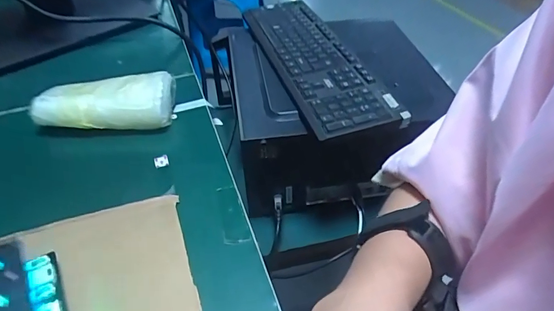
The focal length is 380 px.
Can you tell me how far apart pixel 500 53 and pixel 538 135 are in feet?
0.228

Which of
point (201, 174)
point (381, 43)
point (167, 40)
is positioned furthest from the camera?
point (381, 43)

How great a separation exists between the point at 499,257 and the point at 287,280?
417 millimetres

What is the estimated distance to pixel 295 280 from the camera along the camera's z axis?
60.1 cm

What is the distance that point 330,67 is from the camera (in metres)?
0.620

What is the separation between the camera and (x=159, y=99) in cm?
35.9

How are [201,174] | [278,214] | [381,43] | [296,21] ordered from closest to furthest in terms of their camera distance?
[201,174] < [278,214] < [381,43] < [296,21]

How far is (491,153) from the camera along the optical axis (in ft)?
0.727

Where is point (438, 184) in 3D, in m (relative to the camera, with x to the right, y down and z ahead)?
(0.109, 0.020, 0.257)

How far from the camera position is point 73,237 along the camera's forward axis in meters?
0.276

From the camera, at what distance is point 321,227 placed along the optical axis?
63.5cm

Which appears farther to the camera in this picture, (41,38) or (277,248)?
(277,248)

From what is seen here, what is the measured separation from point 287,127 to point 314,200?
15.5 cm

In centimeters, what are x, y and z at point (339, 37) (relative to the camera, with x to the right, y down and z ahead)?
(11.2, -21.2, 68.8)

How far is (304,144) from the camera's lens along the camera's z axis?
561 millimetres

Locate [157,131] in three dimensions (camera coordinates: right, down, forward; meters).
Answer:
(-0.117, -0.023, 0.374)

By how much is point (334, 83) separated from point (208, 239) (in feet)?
1.271

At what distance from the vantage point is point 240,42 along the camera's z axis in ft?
2.505

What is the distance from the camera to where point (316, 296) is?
601 millimetres

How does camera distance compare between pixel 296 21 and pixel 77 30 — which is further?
pixel 296 21

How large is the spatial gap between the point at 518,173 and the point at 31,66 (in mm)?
526

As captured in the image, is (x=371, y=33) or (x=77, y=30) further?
(x=371, y=33)

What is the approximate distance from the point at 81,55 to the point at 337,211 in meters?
0.447
